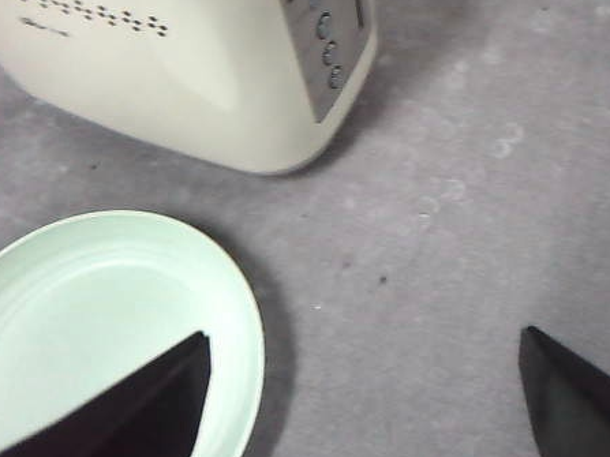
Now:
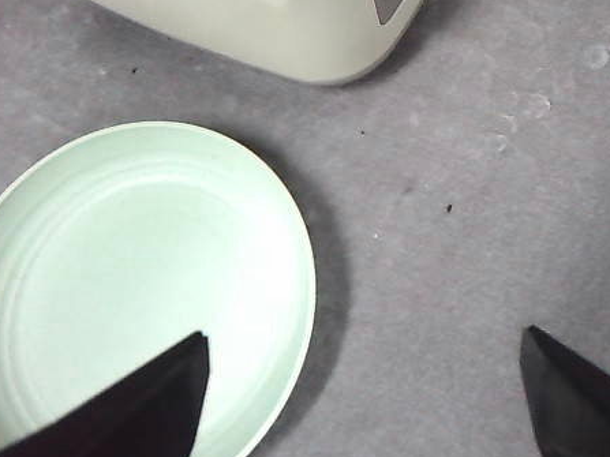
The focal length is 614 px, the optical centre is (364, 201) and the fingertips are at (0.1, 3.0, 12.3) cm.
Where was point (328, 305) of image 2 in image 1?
[276, 373]
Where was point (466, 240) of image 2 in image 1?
[399, 308]
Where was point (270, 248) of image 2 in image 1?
[221, 322]
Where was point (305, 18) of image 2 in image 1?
[251, 119]
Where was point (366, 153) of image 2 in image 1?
[307, 234]
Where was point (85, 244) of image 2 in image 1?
[42, 328]
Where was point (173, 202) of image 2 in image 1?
[128, 284]
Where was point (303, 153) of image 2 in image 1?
[251, 236]
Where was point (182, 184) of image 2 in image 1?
[137, 267]
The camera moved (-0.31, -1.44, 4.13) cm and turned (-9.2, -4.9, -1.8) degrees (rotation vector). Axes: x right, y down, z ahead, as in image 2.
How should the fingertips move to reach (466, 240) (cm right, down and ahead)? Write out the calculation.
Same point in image 1: (399, 308)
Lens distortion: small
With the camera's turn undone = (399, 308) rotated by (9.2, 4.9, 1.8) degrees = (449, 211)
Parallax in y = 211 − 240 = -29 px
Pixels from centre = 211 − 201 = 10 px
Depth = (focal length × move down − pixels from centre × move ahead) ÷ parallax = (614 × (-1.44) − 10 × 4.13) ÷ (-29) = (-884.16 − 41.3) ÷ (-29) = -925.46 ÷ (-29) = 31.9 cm
Right of the camera = (x − centre x) × depth ÷ focal length = (466 − 364) × 31.9 ÷ 614 = 5.3 cm
Down from the camera = (y − centre y) × depth ÷ focal length = (240 − 201) × 31.9 ÷ 614 = 2.0 cm
From the fingertips = (right, down, depth) − fingertips = (5.3, 2.0, 31.9) − (0.1, 3.0, 12.3) = (5.2, -1.0, 19.6) cm
Would the fingertips close on that exact spot? no
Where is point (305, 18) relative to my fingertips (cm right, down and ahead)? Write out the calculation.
Same point in image 1: (251, 119)
Lens distortion: small
With the camera's turn undone = (251, 119) rotated by (9.2, 4.9, 1.8) degrees = (306, 14)
Parallax in y = 14 − 18 = -4 px, too small to triangulate
Depth ≈ 28.2 cm
Right of the camera = (x − centre x) × depth ÷ focal length = (305 − 364) × 28.2 ÷ 614 = -2.7 cm
Down from the camera = (y − centre y) × depth ÷ focal length = (18 − 201) × 28.2 ÷ 614 = -8.4 cm
From the fingertips = (right, down, depth) − fingertips = (-2.7, -8.4, 28.2) − (0.1, 3.0, 12.3) = (-2.8, -11.4, 15.9) cm
Would the fingertips close on that exact spot? no
